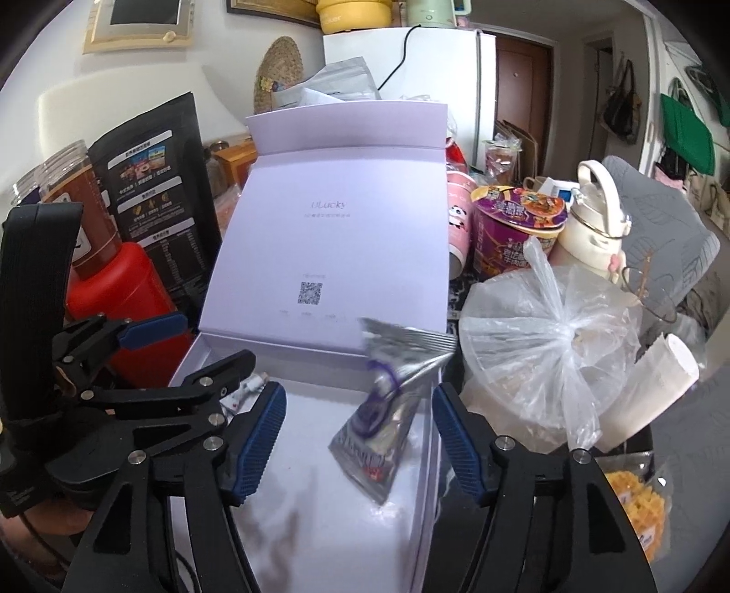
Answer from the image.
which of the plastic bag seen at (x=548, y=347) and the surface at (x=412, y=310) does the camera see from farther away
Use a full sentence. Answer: From the camera's viewpoint, the farther of the plastic bag seen at (x=548, y=347) and the surface at (x=412, y=310) is the surface at (x=412, y=310).
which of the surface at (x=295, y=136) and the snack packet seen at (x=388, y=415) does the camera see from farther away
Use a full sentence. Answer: Out of the surface at (x=295, y=136) and the snack packet seen at (x=388, y=415), the one further from the camera is the surface at (x=295, y=136).
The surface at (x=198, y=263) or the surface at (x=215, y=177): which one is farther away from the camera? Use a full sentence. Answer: From the camera's viewpoint, the farther of the surface at (x=198, y=263) and the surface at (x=215, y=177) is the surface at (x=215, y=177).
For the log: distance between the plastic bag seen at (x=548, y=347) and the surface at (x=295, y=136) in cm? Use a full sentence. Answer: In the real scene, the plastic bag seen at (x=548, y=347) and the surface at (x=295, y=136) are separated by 32 cm, point to point.
